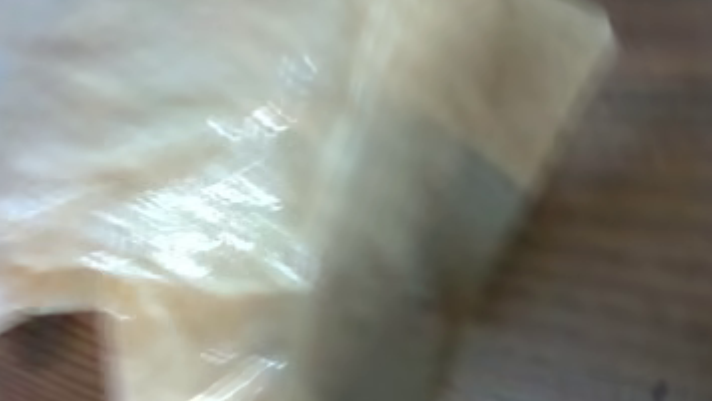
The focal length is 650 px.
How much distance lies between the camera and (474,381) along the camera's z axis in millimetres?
172

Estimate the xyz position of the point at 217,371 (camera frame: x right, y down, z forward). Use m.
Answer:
(-0.043, 0.054, 0.209)

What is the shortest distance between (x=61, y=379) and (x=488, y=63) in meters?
0.188

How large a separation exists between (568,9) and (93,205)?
15.7cm

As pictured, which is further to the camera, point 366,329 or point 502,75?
point 366,329

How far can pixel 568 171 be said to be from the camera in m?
0.151

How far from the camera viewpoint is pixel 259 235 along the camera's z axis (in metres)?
0.192

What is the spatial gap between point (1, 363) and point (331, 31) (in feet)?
0.600

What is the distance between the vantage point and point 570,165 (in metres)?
0.151

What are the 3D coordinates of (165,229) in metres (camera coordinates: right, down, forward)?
(-0.058, 0.009, 0.206)

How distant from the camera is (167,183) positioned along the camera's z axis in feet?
0.665

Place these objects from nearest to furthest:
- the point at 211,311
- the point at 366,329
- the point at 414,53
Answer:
the point at 414,53 → the point at 366,329 → the point at 211,311

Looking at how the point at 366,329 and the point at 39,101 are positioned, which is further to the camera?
the point at 39,101

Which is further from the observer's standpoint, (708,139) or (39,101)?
(39,101)

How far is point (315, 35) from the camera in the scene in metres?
0.173

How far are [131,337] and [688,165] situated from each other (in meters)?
0.178

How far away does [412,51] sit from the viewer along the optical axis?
162 mm

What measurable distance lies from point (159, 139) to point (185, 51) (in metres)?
0.028

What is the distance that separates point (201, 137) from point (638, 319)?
0.129 m

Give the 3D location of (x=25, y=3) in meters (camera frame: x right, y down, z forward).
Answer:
(-0.102, -0.061, 0.213)

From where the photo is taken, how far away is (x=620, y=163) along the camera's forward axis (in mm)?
146

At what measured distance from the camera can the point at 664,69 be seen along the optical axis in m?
0.138

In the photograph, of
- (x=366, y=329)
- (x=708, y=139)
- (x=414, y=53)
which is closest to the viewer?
(x=708, y=139)
